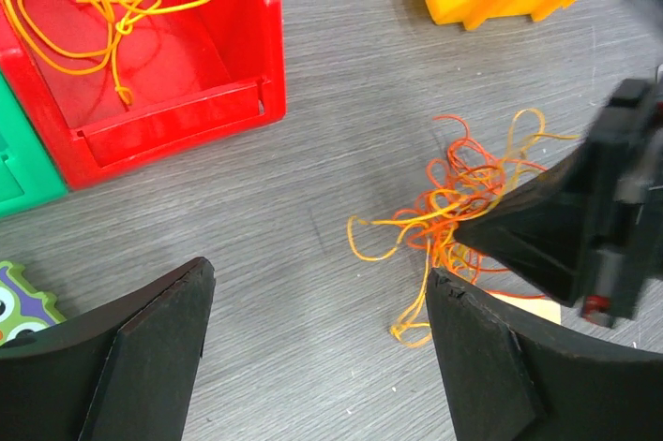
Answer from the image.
> Image-space vertical direction needed to move the red plastic bin near 202,53 onto the green owl-shaped puzzle card near 3,311: up or down?
down
> Looking at the picture, would you say the red plastic bin near 202,53 is left or right of the green owl-shaped puzzle card near 3,311?
right
